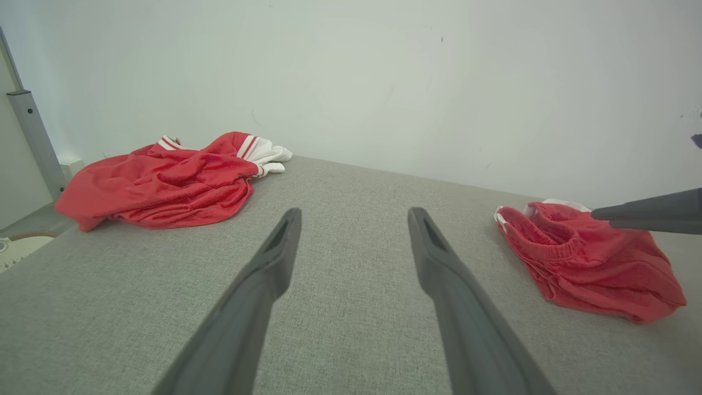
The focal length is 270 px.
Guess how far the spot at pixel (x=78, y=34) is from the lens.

60.7 cm

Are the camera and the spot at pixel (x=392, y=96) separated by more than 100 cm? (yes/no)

No

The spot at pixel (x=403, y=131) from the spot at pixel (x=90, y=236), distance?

58.0 cm

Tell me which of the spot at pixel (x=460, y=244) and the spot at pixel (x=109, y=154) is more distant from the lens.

The spot at pixel (x=109, y=154)

